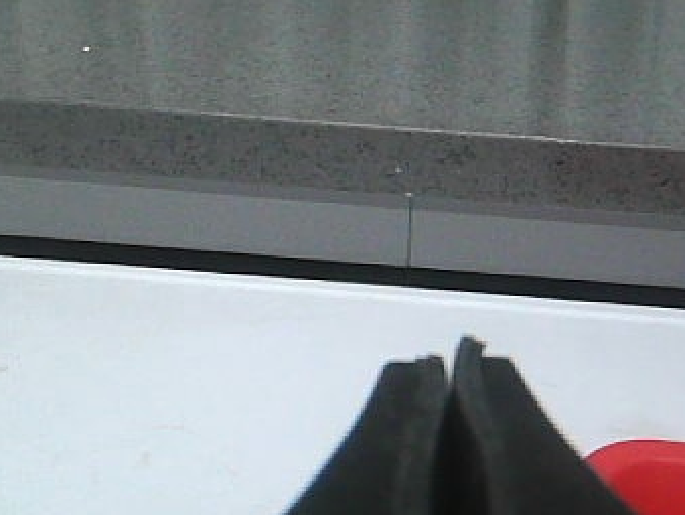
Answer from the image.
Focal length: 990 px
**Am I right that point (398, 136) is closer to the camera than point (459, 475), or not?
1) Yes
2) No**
2) No

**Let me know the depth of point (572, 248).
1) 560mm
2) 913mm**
1) 560mm

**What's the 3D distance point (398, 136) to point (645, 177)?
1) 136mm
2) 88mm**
1) 136mm

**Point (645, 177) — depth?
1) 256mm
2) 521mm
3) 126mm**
2) 521mm

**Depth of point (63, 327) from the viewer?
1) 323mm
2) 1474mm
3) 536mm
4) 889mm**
3) 536mm

